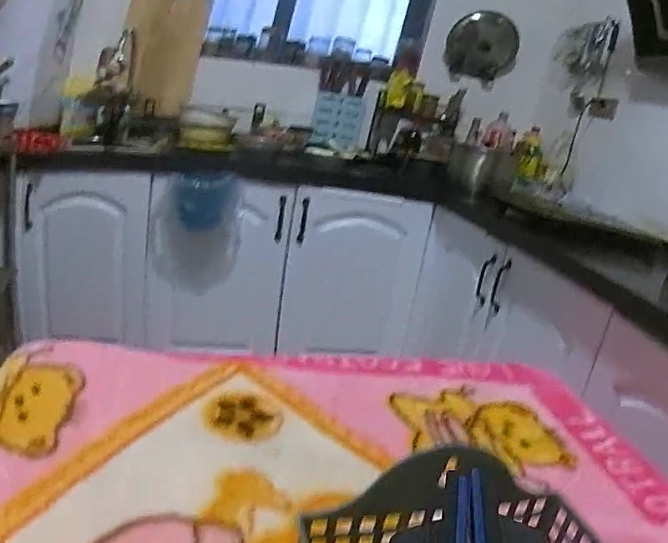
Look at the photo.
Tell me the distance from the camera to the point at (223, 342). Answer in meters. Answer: 1.54 m
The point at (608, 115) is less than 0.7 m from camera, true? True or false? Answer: False
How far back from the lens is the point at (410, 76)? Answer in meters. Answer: 1.89 m
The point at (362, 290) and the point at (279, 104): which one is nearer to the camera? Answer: The point at (362, 290)
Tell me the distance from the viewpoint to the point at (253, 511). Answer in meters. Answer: 0.41 m
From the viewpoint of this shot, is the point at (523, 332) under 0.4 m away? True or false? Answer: False
